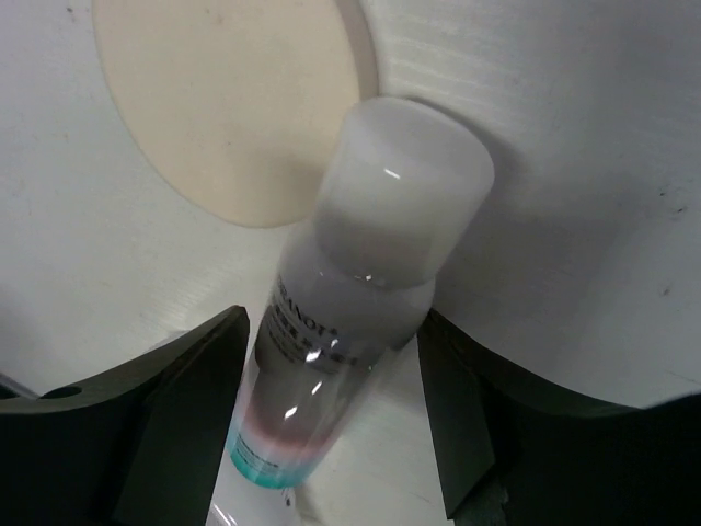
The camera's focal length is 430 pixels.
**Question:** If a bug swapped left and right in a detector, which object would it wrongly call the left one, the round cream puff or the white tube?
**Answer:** the white tube

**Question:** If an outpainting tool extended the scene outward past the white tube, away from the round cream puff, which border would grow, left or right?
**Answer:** right

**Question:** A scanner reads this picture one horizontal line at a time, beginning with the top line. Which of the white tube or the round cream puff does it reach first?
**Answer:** the round cream puff

